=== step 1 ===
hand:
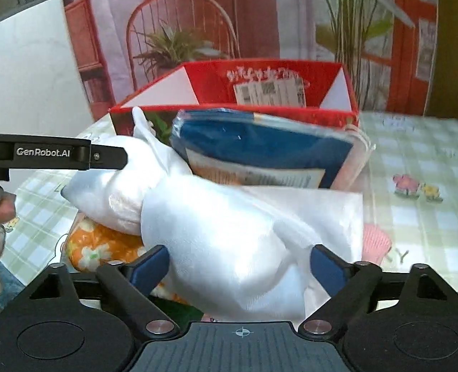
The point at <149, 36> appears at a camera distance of 73.6 cm.
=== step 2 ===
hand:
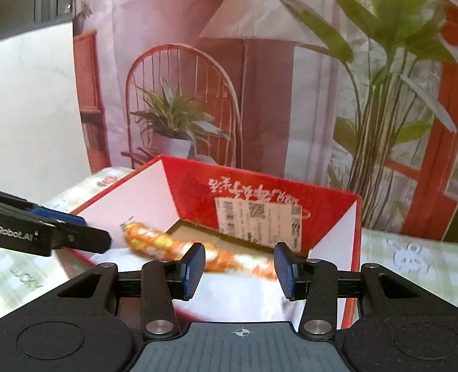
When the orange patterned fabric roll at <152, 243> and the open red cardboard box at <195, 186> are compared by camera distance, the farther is the open red cardboard box.
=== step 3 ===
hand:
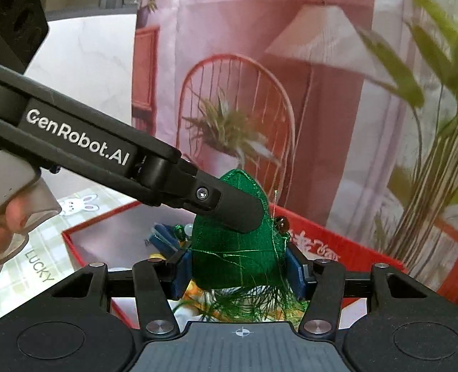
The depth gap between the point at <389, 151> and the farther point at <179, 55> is 32.2 cm.
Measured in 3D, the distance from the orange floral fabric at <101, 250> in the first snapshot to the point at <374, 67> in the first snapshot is 65.4 cm.
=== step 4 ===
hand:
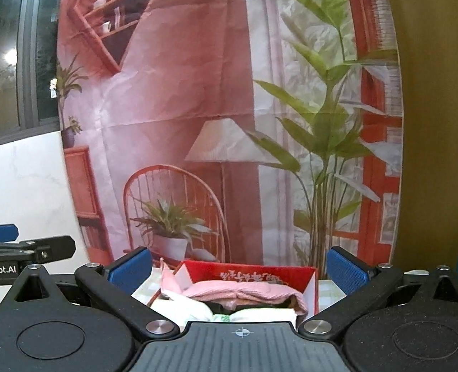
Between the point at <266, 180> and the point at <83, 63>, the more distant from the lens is the point at <83, 63>.
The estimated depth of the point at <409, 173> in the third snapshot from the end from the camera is 43.1 cm.
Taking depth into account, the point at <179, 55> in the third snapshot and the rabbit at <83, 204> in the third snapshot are 51.1 cm apart.
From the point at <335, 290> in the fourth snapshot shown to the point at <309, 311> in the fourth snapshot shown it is 24.3 cm.
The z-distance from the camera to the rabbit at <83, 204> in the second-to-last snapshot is 52.5 cm.
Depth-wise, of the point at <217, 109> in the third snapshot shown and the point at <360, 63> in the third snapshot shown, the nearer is the point at <360, 63> in the third snapshot shown.
